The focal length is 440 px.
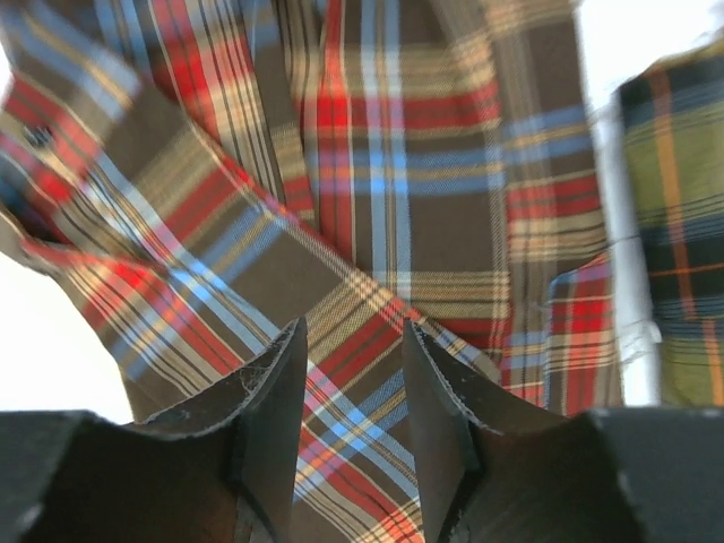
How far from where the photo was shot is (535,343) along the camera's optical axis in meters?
0.247

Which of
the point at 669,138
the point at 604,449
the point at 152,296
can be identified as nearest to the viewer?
the point at 604,449

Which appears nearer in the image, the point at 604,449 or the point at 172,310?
the point at 604,449

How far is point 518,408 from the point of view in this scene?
7.8 cm

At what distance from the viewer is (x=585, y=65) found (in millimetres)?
239

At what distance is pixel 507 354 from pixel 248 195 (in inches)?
6.45

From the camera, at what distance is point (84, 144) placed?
0.216 metres

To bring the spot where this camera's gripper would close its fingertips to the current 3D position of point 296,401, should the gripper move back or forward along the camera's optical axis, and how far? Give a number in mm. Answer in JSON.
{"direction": "back", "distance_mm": 31}

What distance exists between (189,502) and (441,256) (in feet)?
0.628

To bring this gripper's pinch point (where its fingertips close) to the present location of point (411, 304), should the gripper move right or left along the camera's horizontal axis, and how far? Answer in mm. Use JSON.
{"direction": "right", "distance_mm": 29}

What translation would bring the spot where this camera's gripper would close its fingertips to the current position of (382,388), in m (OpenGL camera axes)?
(0.014, -0.039, -0.080)

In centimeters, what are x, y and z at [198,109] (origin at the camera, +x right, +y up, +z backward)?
(-8.1, 8.2, -22.2)

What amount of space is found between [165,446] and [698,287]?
0.254 m

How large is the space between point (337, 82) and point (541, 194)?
0.122 m

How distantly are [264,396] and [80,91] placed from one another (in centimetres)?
20.3

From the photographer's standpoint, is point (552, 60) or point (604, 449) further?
point (552, 60)

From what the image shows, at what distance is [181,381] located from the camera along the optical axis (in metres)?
0.246

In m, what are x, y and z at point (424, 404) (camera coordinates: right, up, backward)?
(0.014, -0.029, -0.098)

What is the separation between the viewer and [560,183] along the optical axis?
229 mm

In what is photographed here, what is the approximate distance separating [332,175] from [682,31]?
20.6 cm

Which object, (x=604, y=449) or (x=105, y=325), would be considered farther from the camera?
(x=105, y=325)

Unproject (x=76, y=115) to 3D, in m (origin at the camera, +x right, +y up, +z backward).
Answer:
(-0.139, 0.077, -0.214)

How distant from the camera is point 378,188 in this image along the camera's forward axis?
231 millimetres

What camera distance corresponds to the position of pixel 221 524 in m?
0.064

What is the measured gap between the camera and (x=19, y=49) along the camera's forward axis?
0.680 feet

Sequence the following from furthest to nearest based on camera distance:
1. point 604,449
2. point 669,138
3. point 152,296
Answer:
1. point 152,296
2. point 669,138
3. point 604,449

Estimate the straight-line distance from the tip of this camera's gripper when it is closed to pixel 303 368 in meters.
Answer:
0.022
